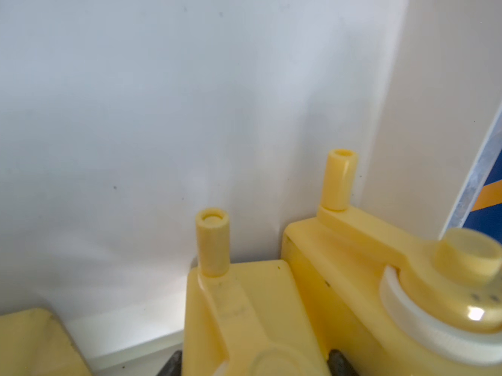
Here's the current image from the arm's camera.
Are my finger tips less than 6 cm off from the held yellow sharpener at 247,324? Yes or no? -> Yes
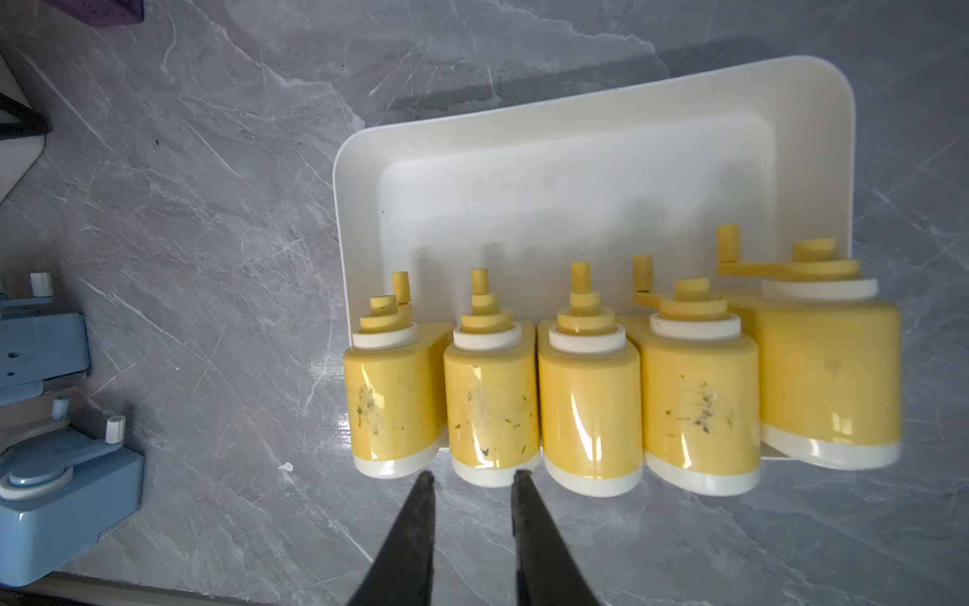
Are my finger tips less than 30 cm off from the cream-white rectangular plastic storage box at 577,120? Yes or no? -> Yes
